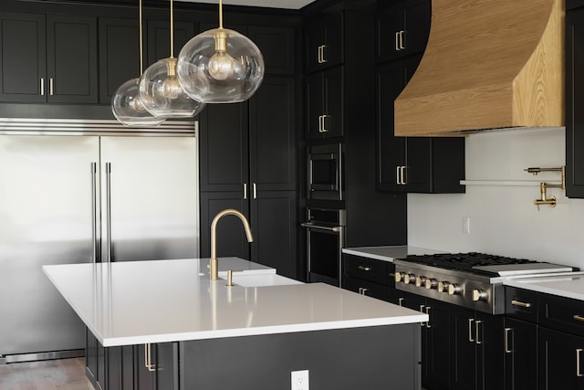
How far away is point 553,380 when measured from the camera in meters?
3.78

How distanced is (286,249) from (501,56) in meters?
2.94

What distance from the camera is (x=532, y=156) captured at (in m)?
4.77

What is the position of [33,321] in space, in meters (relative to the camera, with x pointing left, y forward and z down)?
(1.91, 5.99, 0.93)

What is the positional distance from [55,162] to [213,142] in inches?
47.6

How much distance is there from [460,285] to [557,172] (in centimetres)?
85

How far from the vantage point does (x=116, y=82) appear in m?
6.11

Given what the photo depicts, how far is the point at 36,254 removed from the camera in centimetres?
597

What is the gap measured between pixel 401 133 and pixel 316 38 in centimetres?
175

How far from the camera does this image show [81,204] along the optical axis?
19.8 ft

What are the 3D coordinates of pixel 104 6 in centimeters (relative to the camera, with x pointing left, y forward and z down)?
(140, 605, -140)

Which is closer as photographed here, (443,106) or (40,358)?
(443,106)

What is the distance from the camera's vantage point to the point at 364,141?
5.96 metres

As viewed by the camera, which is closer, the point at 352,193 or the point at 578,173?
the point at 578,173

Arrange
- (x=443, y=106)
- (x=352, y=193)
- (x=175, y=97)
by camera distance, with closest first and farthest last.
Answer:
(x=175, y=97) < (x=443, y=106) < (x=352, y=193)

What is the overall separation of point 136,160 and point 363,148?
171cm

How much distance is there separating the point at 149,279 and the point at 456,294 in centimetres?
168

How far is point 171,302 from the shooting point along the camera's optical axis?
338cm

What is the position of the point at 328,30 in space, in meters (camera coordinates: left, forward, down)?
(-0.28, 6.16, -1.25)

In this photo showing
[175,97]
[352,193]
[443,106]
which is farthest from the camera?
[352,193]

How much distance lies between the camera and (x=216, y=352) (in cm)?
280

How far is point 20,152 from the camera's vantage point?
19.3ft

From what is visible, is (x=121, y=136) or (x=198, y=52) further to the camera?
(x=121, y=136)
